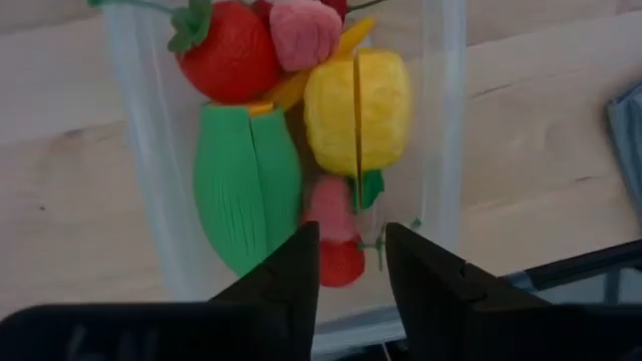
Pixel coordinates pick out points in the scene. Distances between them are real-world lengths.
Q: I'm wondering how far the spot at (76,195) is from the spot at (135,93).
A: 6.4 centimetres
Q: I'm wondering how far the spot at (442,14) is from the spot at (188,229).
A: 18.0 centimetres
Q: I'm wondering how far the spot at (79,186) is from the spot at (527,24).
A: 25.5 centimetres
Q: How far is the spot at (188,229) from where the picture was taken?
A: 18.2 centimetres
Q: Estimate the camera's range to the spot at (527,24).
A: 17.6 centimetres
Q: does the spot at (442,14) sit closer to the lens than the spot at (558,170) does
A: yes
